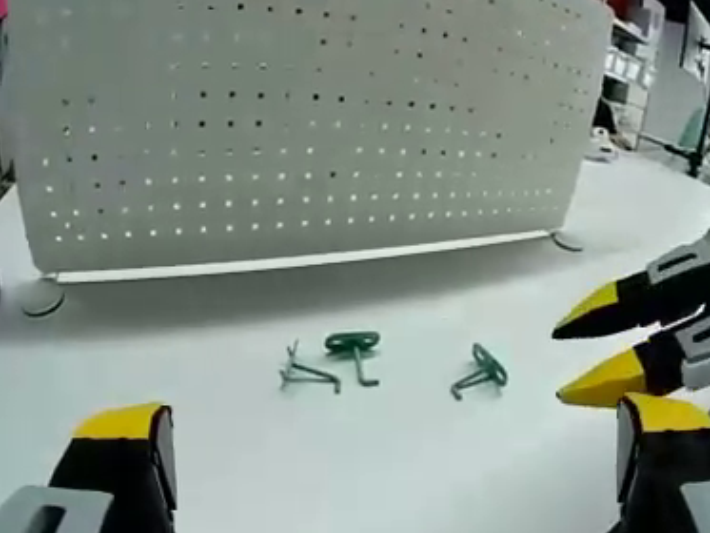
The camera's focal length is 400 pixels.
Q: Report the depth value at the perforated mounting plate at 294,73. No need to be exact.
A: About 13 in.
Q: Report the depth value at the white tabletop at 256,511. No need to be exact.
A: About 8 in.
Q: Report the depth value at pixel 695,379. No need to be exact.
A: About 5 in.
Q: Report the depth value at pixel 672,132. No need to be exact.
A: About 126 in.
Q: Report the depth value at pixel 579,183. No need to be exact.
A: About 35 in.
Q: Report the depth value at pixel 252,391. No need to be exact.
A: About 11 in.
